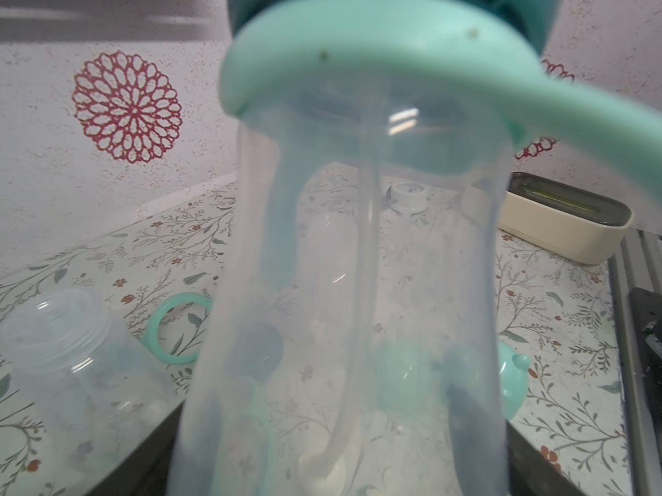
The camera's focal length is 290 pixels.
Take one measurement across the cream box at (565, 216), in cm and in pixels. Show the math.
True size: about 12.2 cm
Edges: (554, 254), (575, 187)
Apparent size = sqrt((575 - 554)^2 + (254 - 187)^2) = 70 px
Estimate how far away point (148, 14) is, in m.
0.48
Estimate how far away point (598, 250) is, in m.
0.43
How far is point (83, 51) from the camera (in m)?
0.44
